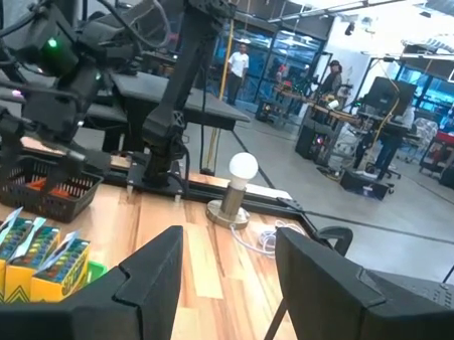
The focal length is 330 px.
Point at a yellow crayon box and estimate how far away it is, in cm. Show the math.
Position in the image: (38, 245)
Opposite edges: (13, 254), (38, 267)
Span in pixels = sqrt((38 - 13)**2 + (267 - 254)**2) = 28 px
Actual span ~ 2.5 cm
Depth = focal length * actual span / span in pixels = 330 * 2.5 / 28 = 29.5 cm
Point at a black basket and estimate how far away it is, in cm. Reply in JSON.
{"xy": [58, 207], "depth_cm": 52.2}
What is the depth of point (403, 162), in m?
4.935
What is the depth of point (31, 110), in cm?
40.4
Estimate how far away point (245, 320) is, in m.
0.447
